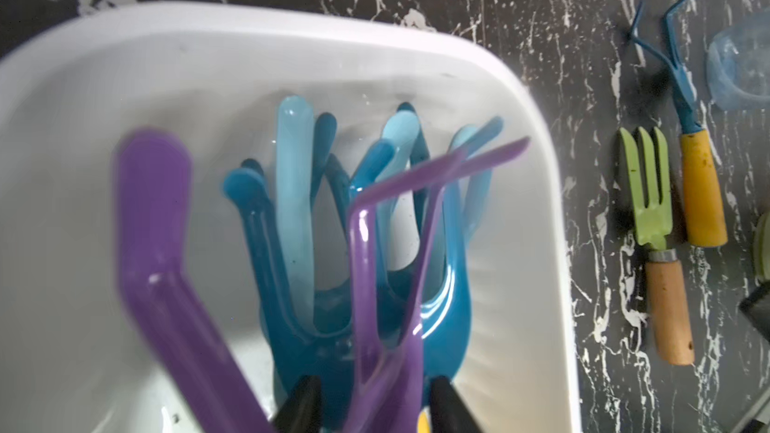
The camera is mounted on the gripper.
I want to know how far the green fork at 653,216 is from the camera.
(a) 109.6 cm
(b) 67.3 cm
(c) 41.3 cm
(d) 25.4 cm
(d) 25.4 cm
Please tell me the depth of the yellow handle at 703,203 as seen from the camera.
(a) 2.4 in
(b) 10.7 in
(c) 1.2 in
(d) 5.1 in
(b) 10.7 in
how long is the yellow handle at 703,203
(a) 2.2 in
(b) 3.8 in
(b) 3.8 in
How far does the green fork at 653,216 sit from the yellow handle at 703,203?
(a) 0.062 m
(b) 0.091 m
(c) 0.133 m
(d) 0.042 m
(a) 0.062 m
